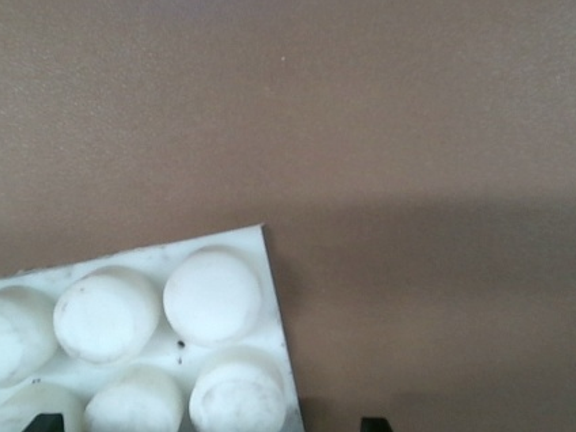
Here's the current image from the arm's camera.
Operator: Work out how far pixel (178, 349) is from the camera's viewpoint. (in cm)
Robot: 16.2
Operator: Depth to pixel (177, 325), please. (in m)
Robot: 0.144
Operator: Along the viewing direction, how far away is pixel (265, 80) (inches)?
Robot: 6.2
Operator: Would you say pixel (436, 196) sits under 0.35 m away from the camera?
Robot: Yep.
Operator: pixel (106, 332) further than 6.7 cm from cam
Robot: Yep.
